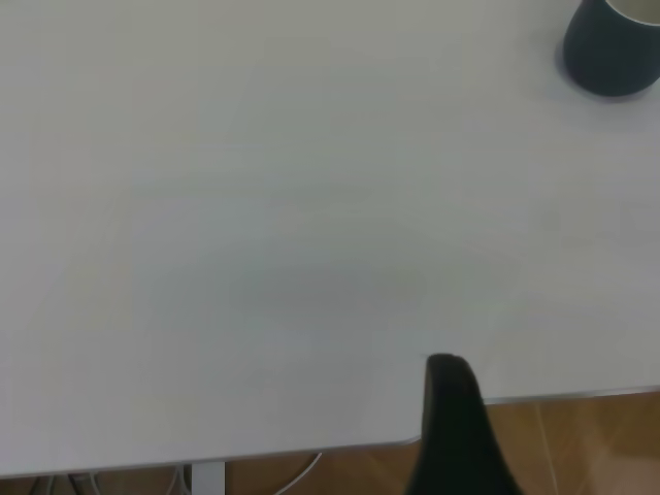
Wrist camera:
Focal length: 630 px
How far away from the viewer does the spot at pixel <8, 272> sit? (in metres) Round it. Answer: ~0.45 m
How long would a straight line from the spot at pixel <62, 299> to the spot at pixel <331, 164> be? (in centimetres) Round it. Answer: ~22 cm
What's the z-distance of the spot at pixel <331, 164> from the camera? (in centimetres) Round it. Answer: ~49 cm
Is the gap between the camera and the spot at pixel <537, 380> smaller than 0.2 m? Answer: no
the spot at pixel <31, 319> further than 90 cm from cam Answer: no
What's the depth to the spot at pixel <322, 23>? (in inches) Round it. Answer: ~22 in
